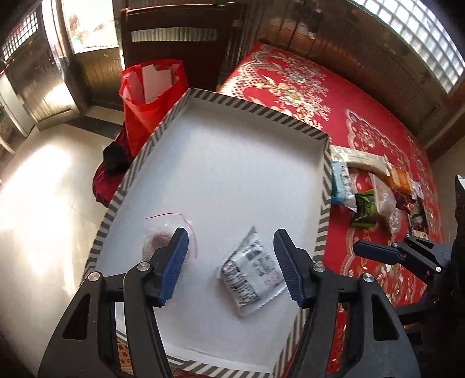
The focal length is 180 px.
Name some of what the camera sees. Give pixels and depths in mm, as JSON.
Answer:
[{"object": "red patterned cloth", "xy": [293, 84], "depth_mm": 348}, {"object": "white printed packet", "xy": [251, 272], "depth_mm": 159}, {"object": "tray", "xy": [232, 102], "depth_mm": 243}]

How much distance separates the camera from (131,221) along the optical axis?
7.17 inches

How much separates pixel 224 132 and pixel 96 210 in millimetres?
1082

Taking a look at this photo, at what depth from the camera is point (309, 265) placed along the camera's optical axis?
0.257ft

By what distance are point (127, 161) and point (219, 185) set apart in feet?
1.66

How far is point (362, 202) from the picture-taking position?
8.34 inches

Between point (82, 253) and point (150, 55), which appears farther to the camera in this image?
point (82, 253)

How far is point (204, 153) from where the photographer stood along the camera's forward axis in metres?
0.23

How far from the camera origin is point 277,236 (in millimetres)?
111

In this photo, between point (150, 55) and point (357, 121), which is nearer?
point (357, 121)

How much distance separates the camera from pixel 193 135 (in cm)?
24.2

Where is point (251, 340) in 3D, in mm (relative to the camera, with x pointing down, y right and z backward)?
(165, 23, -144)

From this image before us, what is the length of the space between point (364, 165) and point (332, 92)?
248 mm

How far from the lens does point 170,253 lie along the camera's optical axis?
89 millimetres

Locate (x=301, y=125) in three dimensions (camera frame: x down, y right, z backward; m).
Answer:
(-0.095, 0.106, -0.237)

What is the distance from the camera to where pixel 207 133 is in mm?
246

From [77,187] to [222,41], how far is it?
1.26 m

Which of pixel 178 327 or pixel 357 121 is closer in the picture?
pixel 178 327
